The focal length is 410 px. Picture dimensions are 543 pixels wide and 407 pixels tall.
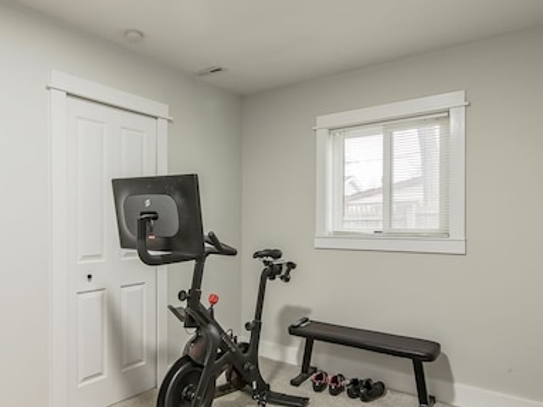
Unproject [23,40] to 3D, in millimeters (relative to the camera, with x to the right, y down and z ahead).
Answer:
(-1433, -932, 2358)

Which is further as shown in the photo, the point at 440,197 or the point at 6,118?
the point at 440,197

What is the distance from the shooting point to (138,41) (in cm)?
287

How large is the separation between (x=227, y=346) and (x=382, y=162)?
1929mm

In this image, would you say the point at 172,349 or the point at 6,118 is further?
the point at 172,349

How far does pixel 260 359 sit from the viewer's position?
149 inches

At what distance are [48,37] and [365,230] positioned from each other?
8.65ft

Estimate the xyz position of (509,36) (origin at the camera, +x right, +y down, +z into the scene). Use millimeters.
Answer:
(1549, -1083, 2932)

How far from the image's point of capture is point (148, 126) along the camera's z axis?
3102 millimetres

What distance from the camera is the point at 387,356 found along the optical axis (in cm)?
319

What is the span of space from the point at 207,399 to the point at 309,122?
2.46 m

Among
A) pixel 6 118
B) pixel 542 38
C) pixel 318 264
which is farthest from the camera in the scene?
pixel 318 264

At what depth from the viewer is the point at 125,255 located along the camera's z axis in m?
2.87

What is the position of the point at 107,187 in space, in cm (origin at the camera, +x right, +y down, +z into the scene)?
(-113, -10, 276)

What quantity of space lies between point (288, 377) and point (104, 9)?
2974 millimetres

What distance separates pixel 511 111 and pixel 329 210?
57.2 inches

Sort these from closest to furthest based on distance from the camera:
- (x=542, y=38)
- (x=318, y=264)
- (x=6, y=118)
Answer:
1. (x=6, y=118)
2. (x=542, y=38)
3. (x=318, y=264)

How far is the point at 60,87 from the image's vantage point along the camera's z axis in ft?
8.15

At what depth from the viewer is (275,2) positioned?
2.44 m

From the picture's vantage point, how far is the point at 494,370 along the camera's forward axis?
2815mm

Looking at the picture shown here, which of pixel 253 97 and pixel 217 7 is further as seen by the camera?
pixel 253 97

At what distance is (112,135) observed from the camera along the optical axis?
2822 millimetres

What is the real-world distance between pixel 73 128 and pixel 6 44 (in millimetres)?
551
